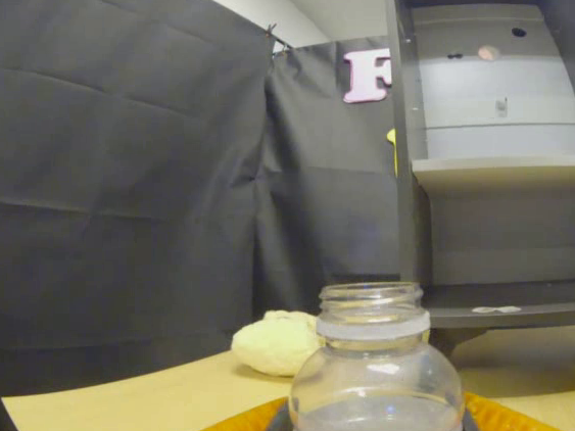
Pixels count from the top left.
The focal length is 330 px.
Query: Of the surface at x=345, y=430 and the wooden table at pixel x=139, y=413, which has the smaller depth?
Result: Going with the surface at x=345, y=430.
Query: How long would a straight line from the cabinet at pixel x=527, y=162 to the wooden table at pixel x=139, y=413 be? Roughly is fine.
Result: The distance is about 63 centimetres.
Query: Tell me if the cabinet at pixel x=527, y=162 is beyond 20 centimetres from the camera. (yes/no)
Result: Yes
Query: Let me know the depth of the surface at x=501, y=121. Roughly is fine.
Result: Close to 57 centimetres.
Query: Which is nearer in depth, the surface at x=300, y=408 or the surface at x=296, y=56?
Result: I'd say the surface at x=300, y=408.
Query: How far does the surface at x=190, y=284 lie from the point of view of this shot? Roughly is fine.
Result: 101 centimetres.
